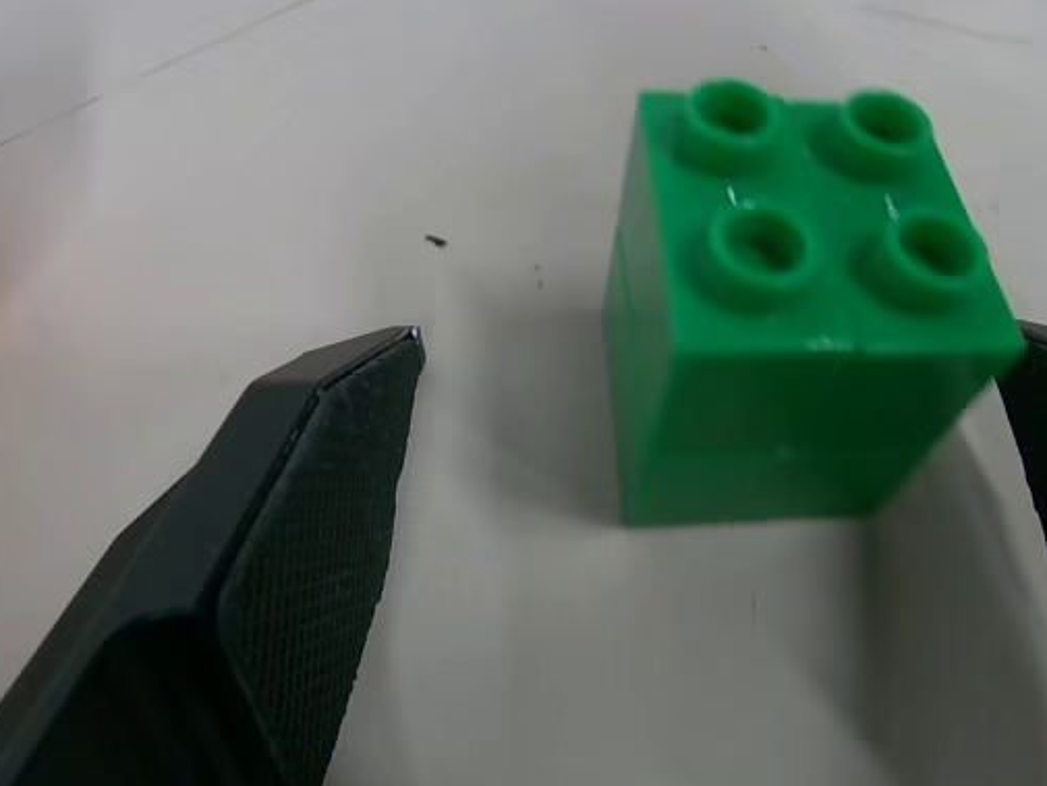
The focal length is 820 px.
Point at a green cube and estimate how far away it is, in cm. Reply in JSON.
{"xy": [807, 318], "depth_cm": 7.2}
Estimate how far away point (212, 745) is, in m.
0.057
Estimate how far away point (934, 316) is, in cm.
7.3
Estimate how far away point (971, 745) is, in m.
0.088
